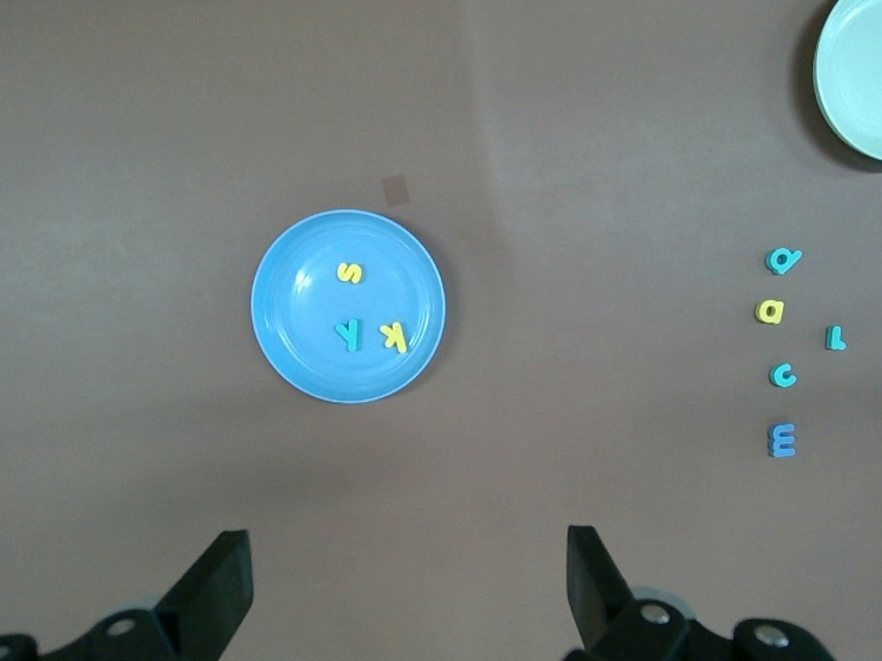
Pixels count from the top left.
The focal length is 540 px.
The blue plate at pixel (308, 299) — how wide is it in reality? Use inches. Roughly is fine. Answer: The blue plate at pixel (308, 299) measures 8 inches across.
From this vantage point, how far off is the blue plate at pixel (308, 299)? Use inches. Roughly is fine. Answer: The z-distance from the camera to the blue plate at pixel (308, 299) is 22 inches.
